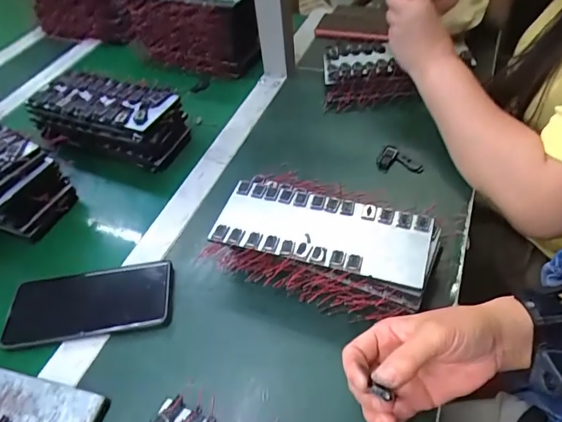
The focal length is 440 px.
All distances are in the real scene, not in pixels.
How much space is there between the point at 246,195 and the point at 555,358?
0.298 metres

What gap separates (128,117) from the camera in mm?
540

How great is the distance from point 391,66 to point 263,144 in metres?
0.221

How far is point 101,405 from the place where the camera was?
0.369 m

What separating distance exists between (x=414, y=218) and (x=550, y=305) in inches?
5.11

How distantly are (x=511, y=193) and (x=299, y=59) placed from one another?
0.440 metres

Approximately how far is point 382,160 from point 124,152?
33.1 centimetres

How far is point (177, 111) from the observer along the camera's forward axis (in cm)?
59.3

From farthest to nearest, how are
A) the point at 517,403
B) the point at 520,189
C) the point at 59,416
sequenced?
1. the point at 517,403
2. the point at 520,189
3. the point at 59,416

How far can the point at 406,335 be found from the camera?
34.3 centimetres

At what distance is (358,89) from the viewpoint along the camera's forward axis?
641 mm

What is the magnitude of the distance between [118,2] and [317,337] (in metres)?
0.646

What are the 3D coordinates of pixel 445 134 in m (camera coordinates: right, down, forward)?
(0.181, -0.084, 0.483)

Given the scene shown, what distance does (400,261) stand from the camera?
38.4 centimetres

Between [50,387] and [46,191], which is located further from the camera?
[46,191]

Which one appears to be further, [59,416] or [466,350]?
[59,416]

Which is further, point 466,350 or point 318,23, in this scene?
point 318,23

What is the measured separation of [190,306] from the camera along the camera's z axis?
43.3cm

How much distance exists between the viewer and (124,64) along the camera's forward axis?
84.5 cm

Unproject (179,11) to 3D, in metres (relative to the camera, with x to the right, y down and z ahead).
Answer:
(-0.161, -0.316, 0.696)

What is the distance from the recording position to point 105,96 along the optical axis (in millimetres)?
582

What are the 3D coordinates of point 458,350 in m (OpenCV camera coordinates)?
(0.131, 0.103, 0.325)

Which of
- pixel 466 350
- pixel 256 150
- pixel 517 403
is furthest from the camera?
pixel 256 150
